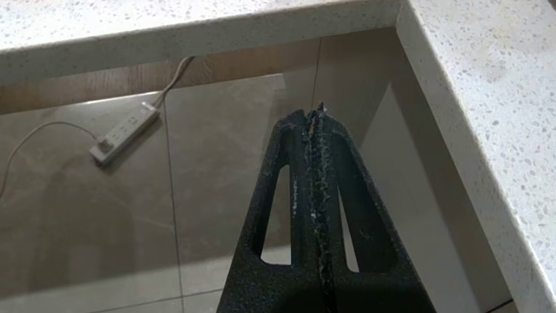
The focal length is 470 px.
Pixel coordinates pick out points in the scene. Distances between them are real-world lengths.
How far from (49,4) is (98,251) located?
85.3 cm

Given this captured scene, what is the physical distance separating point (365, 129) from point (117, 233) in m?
0.753

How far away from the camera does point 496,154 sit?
0.300 m

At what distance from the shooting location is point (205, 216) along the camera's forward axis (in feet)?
3.765

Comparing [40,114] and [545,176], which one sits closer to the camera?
[545,176]

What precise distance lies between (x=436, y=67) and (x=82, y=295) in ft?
3.213

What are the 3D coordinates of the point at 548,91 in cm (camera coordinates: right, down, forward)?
(18.3, -4.4, 32.3)

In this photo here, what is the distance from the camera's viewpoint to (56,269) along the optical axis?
1078 millimetres

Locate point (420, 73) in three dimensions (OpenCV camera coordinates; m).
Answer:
(0.109, -0.064, 0.364)

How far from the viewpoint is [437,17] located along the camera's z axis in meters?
0.355

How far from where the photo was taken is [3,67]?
0.349 metres

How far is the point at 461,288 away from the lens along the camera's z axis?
40.9 cm

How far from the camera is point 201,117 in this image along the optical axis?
1.289m

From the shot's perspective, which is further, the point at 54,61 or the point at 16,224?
the point at 16,224

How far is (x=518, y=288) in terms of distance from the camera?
0.284 m

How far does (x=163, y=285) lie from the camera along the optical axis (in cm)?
106.6

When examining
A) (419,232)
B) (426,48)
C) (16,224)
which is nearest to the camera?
(426,48)

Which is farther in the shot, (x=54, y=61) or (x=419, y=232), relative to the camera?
(x=419, y=232)

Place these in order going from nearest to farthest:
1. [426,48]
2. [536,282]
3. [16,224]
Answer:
[536,282]
[426,48]
[16,224]

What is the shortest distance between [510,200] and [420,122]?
0.516 ft

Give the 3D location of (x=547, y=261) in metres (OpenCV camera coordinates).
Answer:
(0.150, 0.058, 0.266)

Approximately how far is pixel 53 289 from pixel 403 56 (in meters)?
0.967

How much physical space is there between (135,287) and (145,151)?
356mm
